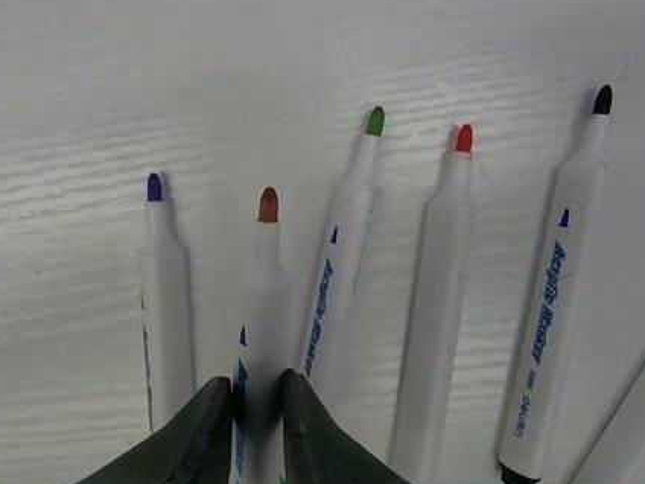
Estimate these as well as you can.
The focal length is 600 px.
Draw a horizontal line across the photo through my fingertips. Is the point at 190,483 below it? yes
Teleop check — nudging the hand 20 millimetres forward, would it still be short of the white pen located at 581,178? yes
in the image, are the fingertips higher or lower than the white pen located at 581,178 lower
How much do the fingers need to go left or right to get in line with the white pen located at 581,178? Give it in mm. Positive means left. -85
